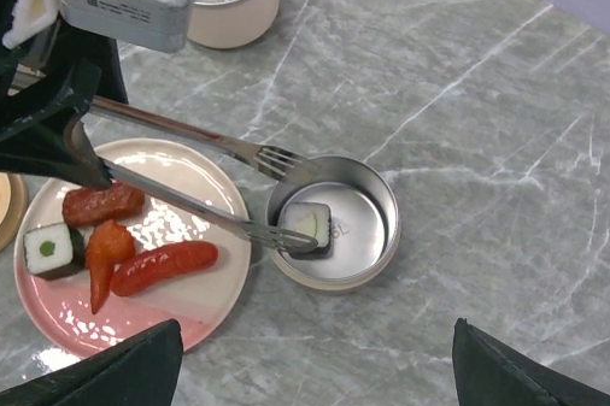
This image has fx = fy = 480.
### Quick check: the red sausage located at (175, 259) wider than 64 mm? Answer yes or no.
no

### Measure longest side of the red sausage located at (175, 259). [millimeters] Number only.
91

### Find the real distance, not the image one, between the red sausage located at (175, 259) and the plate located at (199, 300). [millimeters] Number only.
42

